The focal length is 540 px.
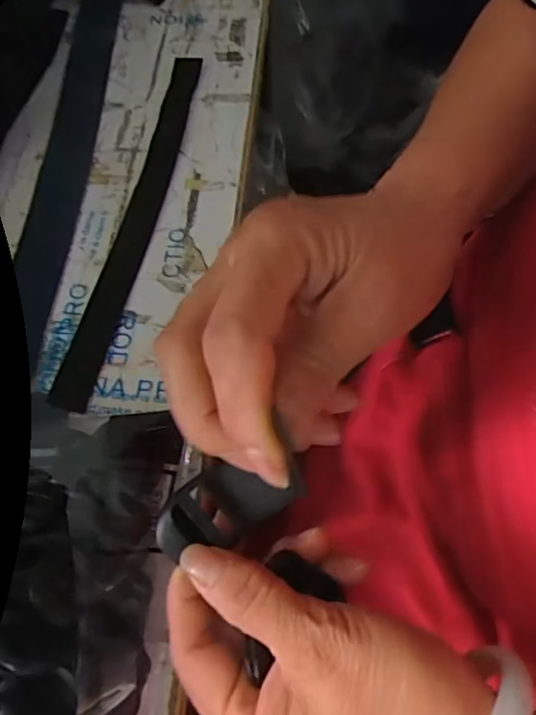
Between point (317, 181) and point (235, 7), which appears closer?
point (235, 7)

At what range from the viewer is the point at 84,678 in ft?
0.785

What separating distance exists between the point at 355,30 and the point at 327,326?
0.771 meters

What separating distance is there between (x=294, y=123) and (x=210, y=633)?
0.719m

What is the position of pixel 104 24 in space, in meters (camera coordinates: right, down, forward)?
(-0.150, -0.305, 0.499)

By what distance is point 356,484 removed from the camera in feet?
1.119

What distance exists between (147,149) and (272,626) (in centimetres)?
35.6

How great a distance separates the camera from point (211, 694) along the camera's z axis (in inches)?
7.77

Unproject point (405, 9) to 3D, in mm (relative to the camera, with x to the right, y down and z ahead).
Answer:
(195, -494, 773)

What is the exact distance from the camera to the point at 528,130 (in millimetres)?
261

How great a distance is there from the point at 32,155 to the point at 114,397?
0.719ft

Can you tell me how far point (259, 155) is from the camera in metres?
0.734

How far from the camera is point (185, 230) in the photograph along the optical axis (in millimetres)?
392

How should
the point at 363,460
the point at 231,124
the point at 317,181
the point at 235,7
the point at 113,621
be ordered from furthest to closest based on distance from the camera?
the point at 317,181
the point at 235,7
the point at 231,124
the point at 363,460
the point at 113,621

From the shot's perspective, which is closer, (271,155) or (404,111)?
(271,155)

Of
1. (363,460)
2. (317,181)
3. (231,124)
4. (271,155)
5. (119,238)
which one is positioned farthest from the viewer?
(317,181)

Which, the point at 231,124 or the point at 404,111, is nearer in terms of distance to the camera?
the point at 231,124

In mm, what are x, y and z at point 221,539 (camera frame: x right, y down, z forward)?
(-19, 74, 222)

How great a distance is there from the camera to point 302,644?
191 millimetres

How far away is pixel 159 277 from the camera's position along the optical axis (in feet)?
1.231

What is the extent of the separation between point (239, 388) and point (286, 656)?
0.105 meters

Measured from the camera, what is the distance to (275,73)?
79.5cm
